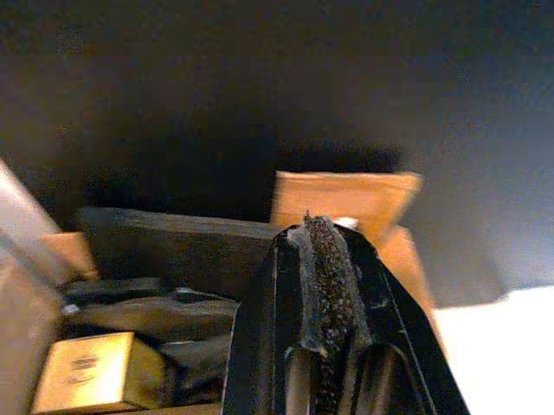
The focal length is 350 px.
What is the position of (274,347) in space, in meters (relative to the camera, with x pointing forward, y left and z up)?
(0.060, 0.000, -0.025)

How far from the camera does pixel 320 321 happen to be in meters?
0.07

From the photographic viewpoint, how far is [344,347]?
0.06 metres

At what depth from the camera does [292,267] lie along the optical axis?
7.6cm

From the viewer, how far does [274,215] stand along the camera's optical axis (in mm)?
380

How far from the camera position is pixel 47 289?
40.5 centimetres

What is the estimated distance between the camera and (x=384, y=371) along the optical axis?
0.201ft

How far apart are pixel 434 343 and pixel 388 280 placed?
1.5 centimetres

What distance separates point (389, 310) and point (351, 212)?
0.993 feet

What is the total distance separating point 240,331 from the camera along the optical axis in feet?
0.22

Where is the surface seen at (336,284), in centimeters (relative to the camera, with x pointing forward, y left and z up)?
(7.1, -1.2, -1.6)

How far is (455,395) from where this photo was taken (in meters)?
0.06

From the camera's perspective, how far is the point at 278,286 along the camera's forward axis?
0.229 feet

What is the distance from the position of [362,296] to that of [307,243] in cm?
1.9

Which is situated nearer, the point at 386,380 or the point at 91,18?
the point at 386,380

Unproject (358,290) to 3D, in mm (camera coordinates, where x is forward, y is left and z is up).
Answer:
(69, -16, -17)

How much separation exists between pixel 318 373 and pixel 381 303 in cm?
1.8

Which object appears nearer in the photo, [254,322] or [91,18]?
[254,322]

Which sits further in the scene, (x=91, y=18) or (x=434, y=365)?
(x=91, y=18)
